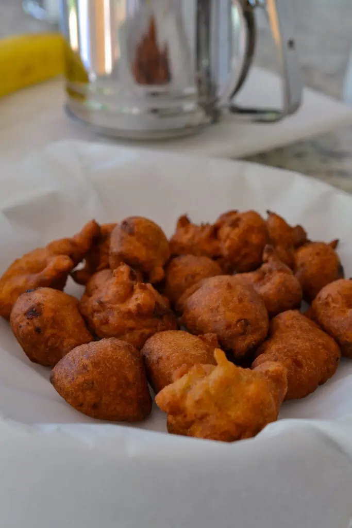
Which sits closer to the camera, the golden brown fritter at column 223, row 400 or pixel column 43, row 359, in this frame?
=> golden brown fritter at column 223, row 400
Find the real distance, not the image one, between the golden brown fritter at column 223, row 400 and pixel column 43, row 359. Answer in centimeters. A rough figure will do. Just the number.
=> 10
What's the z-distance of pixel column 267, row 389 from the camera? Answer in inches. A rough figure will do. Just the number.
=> 14
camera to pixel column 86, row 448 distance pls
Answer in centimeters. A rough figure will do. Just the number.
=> 33
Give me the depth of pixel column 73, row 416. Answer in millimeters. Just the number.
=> 380
